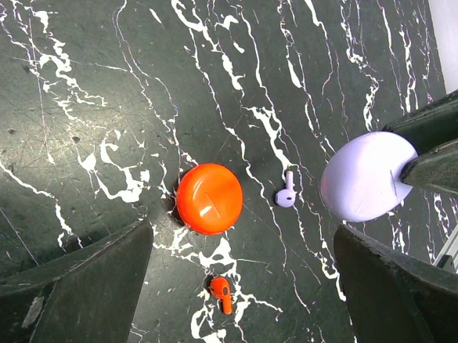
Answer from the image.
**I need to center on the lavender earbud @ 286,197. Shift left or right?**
right

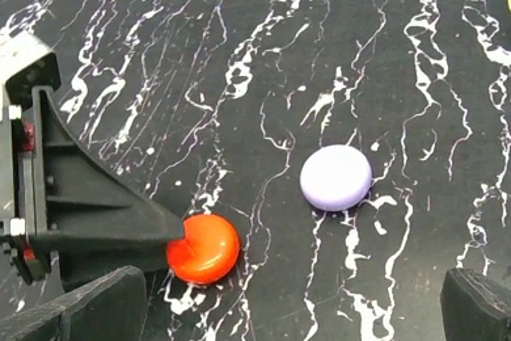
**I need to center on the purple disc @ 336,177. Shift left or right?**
right

